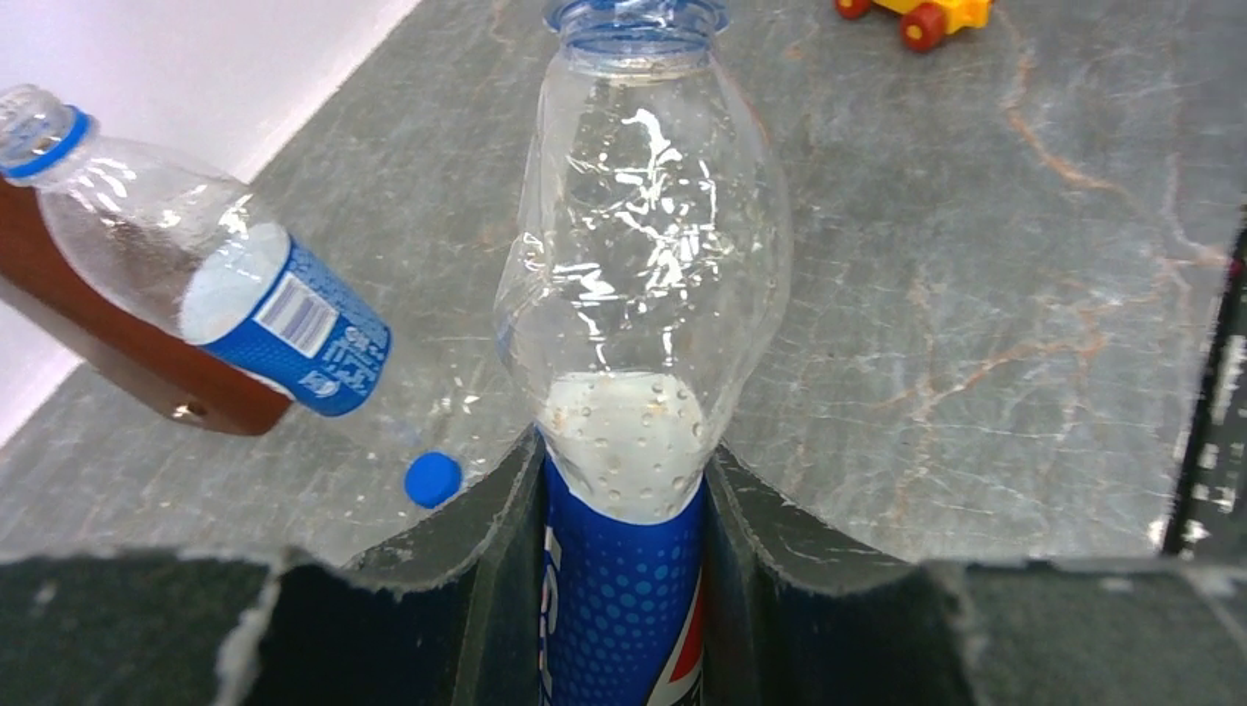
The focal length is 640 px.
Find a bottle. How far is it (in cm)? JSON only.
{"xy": [166, 231], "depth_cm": 23.0}
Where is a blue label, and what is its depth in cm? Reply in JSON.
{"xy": [309, 339], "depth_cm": 28.2}
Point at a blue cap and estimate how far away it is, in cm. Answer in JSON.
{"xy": [434, 477], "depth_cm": 34.8}
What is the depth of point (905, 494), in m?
0.283
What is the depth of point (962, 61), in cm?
40.5
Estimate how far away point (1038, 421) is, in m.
0.282
